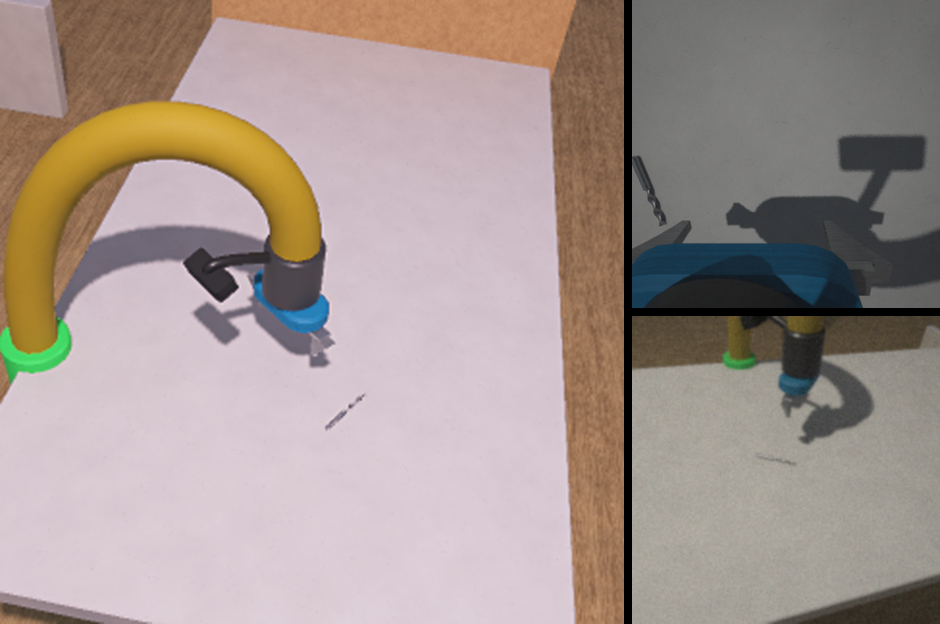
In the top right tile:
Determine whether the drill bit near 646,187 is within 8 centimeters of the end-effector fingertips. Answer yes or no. no
